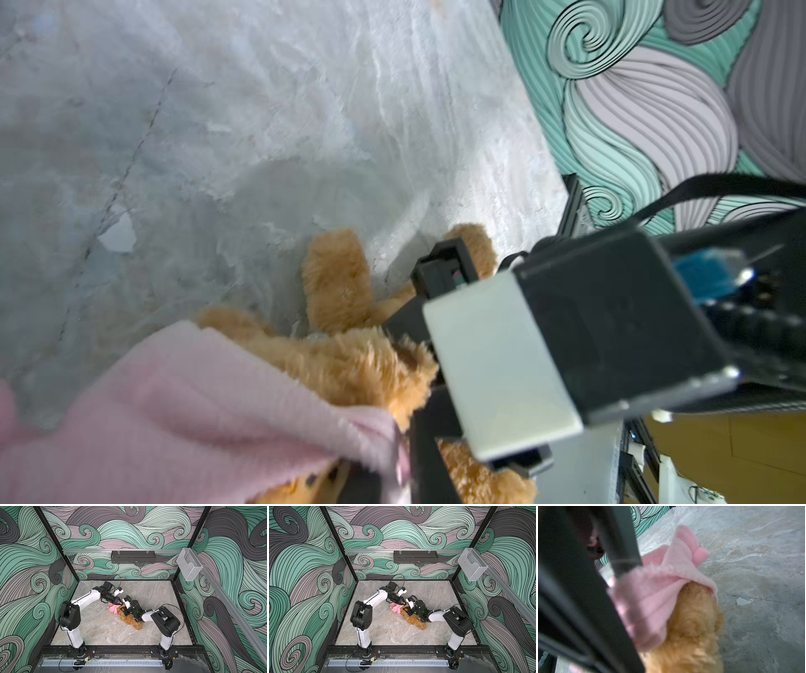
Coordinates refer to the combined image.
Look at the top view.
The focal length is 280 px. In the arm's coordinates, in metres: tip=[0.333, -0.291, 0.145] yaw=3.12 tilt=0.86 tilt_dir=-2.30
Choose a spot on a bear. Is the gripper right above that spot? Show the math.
Bear: pixel (348, 362)
Spot straight below the gripper: (277, 360)
Error right in the picture ~ -0.010 m, after correcting for the viewing angle (in raw pixels, the point is right of the landing spot)
Error up in the picture ~ 0.018 m
Picture right, in the arm's axes = (cos(yaw), sin(yaw)) = (cos(3.12), sin(3.12)) = (-1.000, 0.022)
Picture up, in the arm's axes = (-sin(yaw), cos(yaw)) = (-0.022, -1.000)
Move = error right * picture right + error up * picture up = -0.010 * (-1.000, 0.022) + 0.018 * (-0.022, -1.000) = (0.010, -0.018) m
New position = tip + move = (0.333, -0.291) + (0.010, -0.018) = (0.343, -0.309) m
Length of the move = sqrt(0.010**2 + (-0.018)**2) = 0.021 m
Lined up (within 0.02 m)? 0.021 >= 0.02, so no
